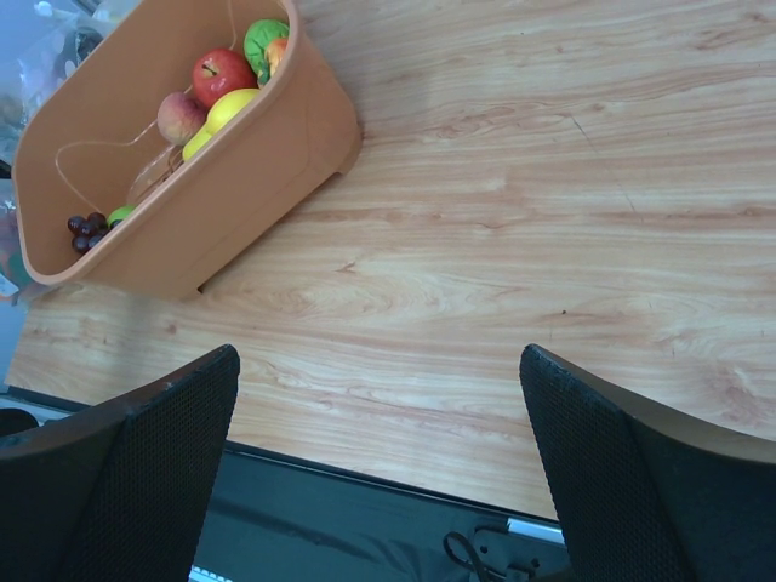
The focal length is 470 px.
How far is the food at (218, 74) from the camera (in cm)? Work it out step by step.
Actual span ≈ 7.2 cm
Endpoints: (193, 87), (246, 62)
Span in the image = √((246 - 193)² + (87 - 62)²) = 59 px
Distance from the camera = focal length × actual span / span in the image = 470 × 7.2 / 59 = 57.4 cm
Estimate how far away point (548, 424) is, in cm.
12.4
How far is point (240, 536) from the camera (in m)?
0.474
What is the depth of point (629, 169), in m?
0.412
